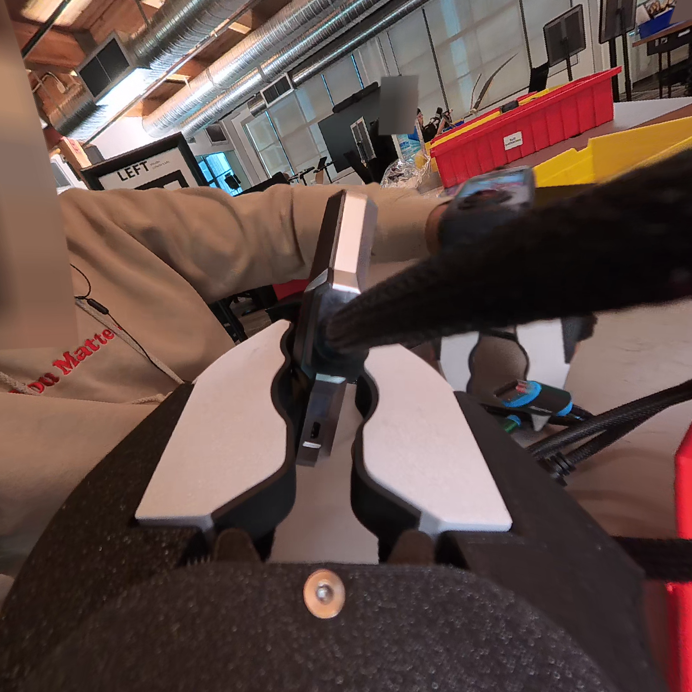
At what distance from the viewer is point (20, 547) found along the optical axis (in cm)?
29.8

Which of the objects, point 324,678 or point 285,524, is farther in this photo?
point 285,524

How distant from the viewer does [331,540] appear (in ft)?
0.864

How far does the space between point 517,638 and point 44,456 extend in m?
0.368

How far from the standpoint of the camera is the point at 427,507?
6.6 cm

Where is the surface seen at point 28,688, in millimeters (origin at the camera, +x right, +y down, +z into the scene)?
(-37, 40, 39)

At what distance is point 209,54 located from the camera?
193.48 inches

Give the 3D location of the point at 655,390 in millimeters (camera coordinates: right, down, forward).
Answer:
(226, 33, 271)

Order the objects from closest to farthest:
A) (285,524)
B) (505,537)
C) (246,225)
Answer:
(505,537) < (285,524) < (246,225)

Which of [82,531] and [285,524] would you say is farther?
[285,524]

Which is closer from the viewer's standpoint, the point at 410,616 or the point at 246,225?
the point at 410,616

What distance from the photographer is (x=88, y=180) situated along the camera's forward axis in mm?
728

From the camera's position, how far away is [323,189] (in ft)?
1.509

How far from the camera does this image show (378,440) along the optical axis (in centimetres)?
7.9

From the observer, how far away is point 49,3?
3106mm

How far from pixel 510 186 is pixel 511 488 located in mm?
150

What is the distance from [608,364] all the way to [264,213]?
0.407 m

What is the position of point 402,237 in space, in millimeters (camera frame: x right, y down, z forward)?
(57, -112, 370)

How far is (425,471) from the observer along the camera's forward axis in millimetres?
73

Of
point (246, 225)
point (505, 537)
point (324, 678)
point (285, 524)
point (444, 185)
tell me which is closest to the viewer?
point (324, 678)

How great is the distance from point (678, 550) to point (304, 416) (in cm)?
12.3
